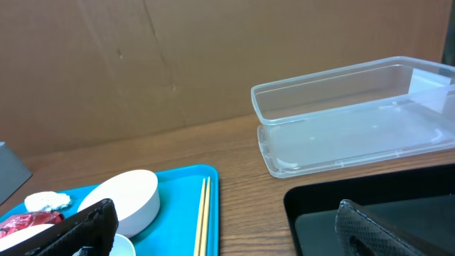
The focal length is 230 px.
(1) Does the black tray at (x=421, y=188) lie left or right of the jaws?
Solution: right
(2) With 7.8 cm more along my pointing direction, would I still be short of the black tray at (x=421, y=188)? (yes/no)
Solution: yes
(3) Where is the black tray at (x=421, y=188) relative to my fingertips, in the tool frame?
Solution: right 24.1 cm / down 11.5 cm / forward 15.6 cm
